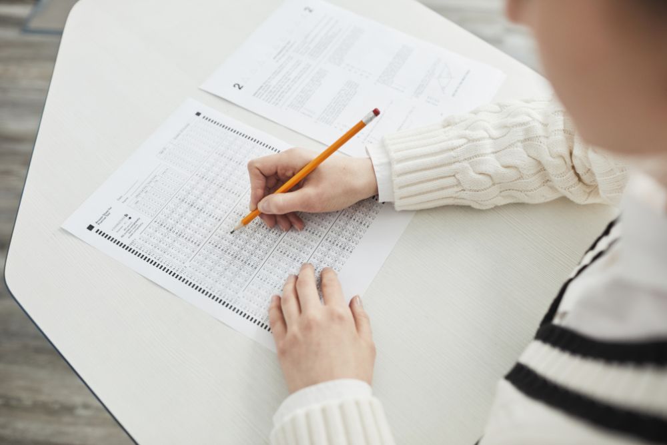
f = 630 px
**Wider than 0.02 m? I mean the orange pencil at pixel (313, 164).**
nope

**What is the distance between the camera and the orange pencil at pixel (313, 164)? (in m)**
0.558 m

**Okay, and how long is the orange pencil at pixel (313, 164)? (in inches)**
6.7 in

